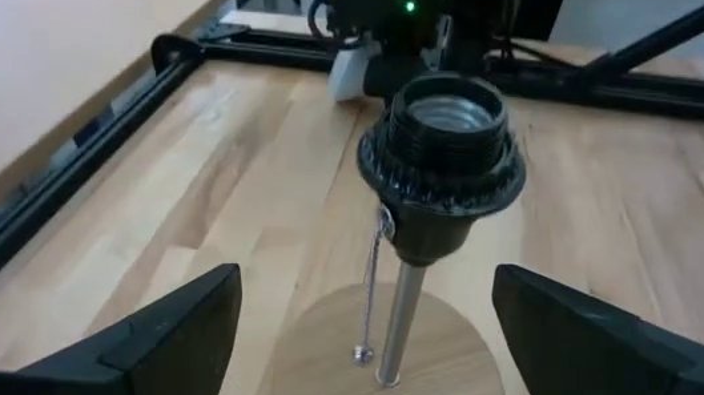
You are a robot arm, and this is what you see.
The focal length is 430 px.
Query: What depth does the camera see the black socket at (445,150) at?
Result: approximately 11.9 cm
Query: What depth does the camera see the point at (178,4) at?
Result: approximately 75.6 cm
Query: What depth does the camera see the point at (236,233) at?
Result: approximately 38.3 cm
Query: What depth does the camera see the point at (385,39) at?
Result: approximately 41.3 cm
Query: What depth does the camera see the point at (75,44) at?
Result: approximately 63.4 cm
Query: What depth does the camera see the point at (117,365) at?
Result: approximately 5.7 cm
